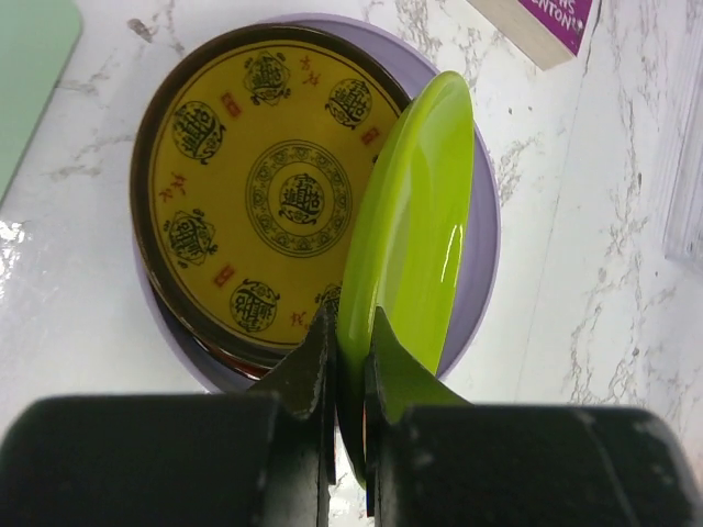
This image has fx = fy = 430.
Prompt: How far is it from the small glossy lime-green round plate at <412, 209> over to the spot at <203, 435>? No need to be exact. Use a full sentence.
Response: The small glossy lime-green round plate at <412, 209> and the spot at <203, 435> are 159 millimetres apart.

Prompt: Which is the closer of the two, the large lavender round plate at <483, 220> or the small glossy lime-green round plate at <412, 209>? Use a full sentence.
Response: Depth-wise, of the large lavender round plate at <483, 220> and the small glossy lime-green round plate at <412, 209>, the nearer is the small glossy lime-green round plate.

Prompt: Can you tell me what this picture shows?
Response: A dark gripper holds a tilted lime-green plate over a yellow patterned dish with a dark rim and a lavender plate, on a white marble-look surface.

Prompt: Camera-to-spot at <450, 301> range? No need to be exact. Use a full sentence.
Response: The camera is separated from the spot at <450, 301> by 222 millimetres.

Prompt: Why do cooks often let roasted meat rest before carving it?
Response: Resting helps the meat hold on to its juices when it is cut.

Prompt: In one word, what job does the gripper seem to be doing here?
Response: Stacking

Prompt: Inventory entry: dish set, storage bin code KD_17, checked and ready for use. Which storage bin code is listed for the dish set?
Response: KD_17

